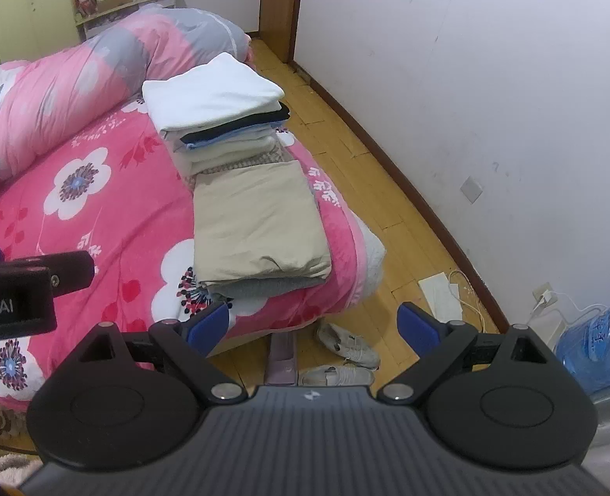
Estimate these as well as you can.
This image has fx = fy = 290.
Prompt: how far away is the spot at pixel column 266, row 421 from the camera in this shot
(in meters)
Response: about 0.048 m

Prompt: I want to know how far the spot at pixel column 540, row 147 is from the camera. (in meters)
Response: about 0.676 m

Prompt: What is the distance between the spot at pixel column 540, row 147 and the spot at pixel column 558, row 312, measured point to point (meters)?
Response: about 0.606 m

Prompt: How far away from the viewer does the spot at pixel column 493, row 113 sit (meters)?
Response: about 0.798 m

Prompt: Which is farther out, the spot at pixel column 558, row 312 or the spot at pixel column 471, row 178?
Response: the spot at pixel column 471, row 178

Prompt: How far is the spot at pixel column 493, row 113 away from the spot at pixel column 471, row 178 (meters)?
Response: about 0.299 m

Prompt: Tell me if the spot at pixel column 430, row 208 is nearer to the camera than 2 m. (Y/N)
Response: Y

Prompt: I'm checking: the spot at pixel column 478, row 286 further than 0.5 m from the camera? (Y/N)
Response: Y

